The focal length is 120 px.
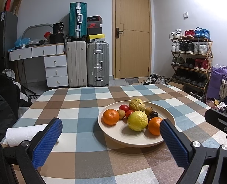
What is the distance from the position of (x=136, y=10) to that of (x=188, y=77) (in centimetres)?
200.4

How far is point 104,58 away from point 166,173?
6.266 ft

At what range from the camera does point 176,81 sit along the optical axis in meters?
1.910

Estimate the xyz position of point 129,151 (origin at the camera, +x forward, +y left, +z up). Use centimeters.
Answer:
(23.8, -3.7, -13.5)

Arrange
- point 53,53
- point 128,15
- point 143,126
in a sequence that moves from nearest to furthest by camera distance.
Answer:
point 143,126 < point 53,53 < point 128,15

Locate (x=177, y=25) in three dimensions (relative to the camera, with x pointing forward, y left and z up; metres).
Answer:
(1.906, -1.370, 1.378)

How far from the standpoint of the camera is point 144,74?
2.956 m

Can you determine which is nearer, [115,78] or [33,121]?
[33,121]

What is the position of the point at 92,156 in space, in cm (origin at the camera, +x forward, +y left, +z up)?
(22.2, 4.4, -13.9)

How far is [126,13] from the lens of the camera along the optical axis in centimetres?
228.4

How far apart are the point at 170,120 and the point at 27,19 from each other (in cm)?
287.3

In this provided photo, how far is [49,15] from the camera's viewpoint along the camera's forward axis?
1739mm

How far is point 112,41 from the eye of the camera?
2440 mm

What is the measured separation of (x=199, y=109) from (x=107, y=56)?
1.739 meters

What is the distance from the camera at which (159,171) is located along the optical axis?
17.8cm

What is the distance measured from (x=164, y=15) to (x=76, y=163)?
3.077 meters

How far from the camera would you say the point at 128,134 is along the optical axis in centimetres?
29.0

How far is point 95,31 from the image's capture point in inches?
72.98

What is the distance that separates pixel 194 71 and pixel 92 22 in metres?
2.094

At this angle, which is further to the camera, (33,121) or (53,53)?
(53,53)

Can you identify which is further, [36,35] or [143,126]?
[36,35]

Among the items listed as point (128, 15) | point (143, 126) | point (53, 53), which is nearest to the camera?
point (143, 126)

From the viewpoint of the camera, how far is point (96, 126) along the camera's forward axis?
1.070 feet
